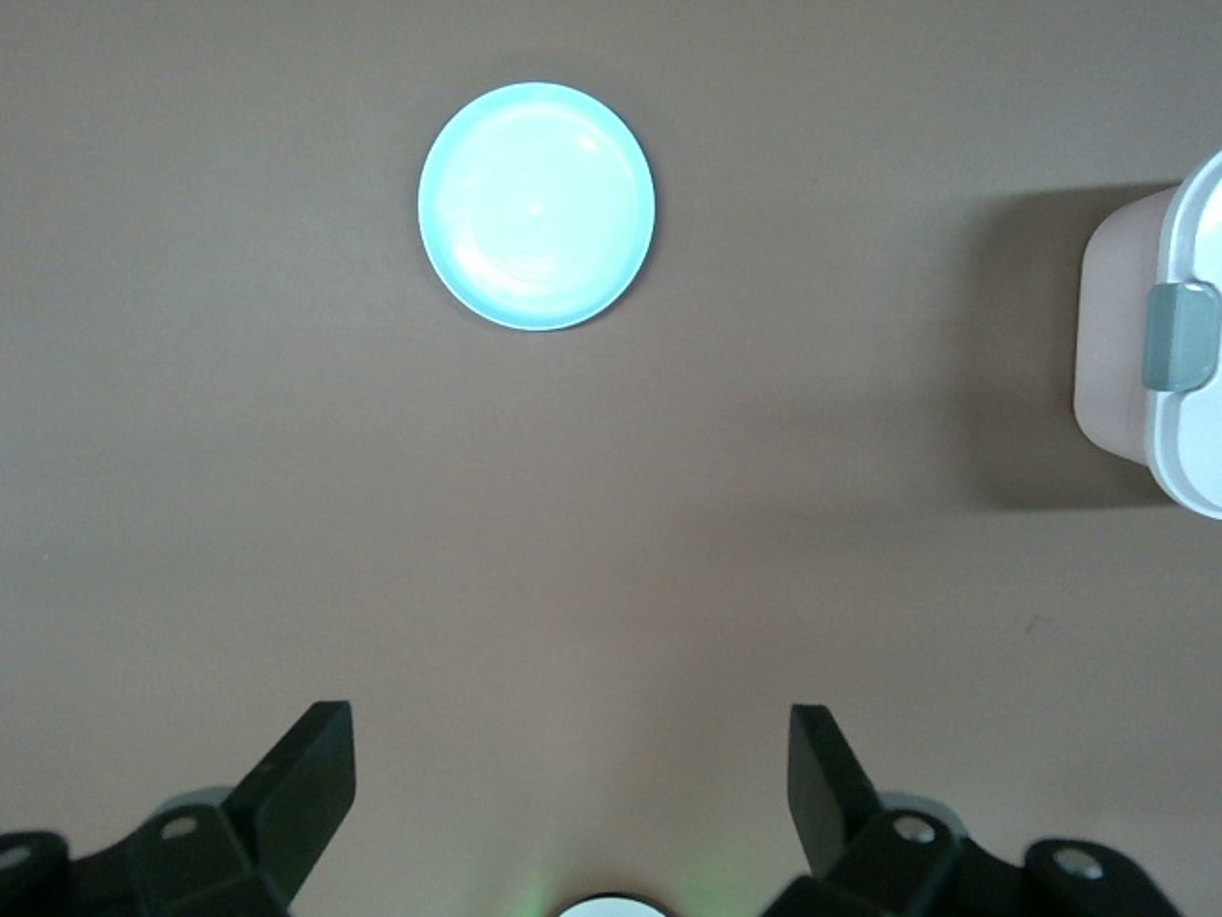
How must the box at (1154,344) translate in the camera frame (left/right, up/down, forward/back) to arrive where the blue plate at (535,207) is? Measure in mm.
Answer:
left by 397 mm / up by 131 mm / forward by 133 mm
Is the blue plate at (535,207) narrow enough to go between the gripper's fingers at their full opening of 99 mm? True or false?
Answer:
false
